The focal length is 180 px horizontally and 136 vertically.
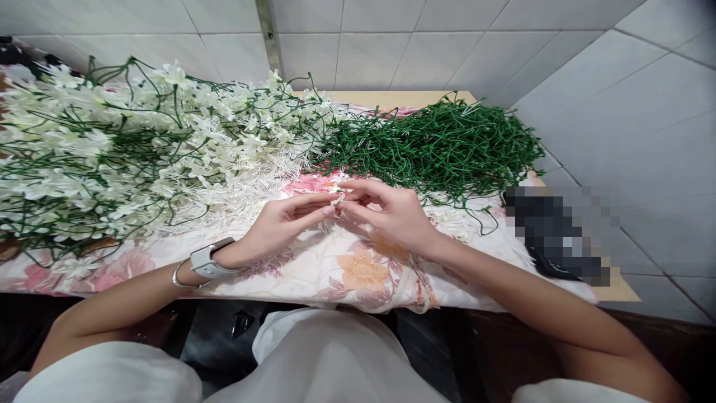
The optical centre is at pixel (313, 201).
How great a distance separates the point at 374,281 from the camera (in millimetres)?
226

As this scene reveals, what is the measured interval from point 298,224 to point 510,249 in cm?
30.8

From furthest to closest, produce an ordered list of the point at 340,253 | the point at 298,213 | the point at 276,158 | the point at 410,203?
the point at 276,158
the point at 340,253
the point at 298,213
the point at 410,203

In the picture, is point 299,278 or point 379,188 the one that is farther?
point 299,278

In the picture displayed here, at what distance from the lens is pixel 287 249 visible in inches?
9.94

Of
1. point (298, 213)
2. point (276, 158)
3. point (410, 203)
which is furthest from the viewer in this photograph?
point (276, 158)

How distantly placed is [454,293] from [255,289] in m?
0.253

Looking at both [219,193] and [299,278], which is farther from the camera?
[219,193]

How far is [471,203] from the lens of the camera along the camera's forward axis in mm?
285

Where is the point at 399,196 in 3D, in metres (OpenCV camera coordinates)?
(0.084, -0.007, 0.171)

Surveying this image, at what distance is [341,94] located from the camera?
2.737ft

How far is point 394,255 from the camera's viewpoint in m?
0.241

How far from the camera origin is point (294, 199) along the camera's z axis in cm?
19.1

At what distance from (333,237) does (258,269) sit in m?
0.119

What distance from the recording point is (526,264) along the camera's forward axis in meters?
0.242

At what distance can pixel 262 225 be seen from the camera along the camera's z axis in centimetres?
18.0

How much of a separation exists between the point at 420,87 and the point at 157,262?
76.5 cm

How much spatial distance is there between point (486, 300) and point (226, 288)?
0.334 m

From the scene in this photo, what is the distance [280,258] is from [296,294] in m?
0.060

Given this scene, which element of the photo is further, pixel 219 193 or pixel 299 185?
pixel 299 185

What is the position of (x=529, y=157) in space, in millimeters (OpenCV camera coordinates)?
(366, -98, 298)

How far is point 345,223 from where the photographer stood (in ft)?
0.881

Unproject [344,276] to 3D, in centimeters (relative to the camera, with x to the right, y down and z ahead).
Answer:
(4.2, 13.0, 23.1)
